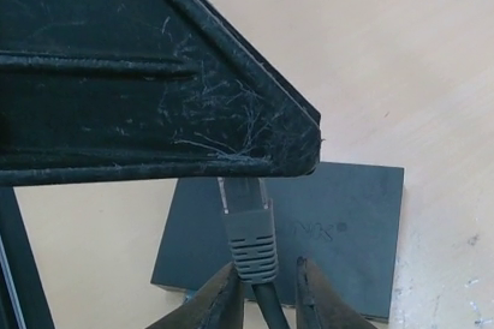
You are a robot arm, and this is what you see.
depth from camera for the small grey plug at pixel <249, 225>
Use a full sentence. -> From the viewpoint of this photo, the small grey plug at pixel <249, 225> is 12.6 centimeters away.
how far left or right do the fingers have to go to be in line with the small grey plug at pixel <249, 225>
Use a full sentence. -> With respect to the gripper tips, the lateral displacement of the small grey plug at pixel <249, 225> is 0.4 centimeters to the left.
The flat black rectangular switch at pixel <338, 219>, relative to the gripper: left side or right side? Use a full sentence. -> Compared with the jaws, the flat black rectangular switch at pixel <338, 219> is off to the right.
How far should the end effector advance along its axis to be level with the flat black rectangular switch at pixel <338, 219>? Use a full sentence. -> Measured along the approach axis, the fingertips are short of the flat black rectangular switch at pixel <338, 219> by 11.2 centimeters.
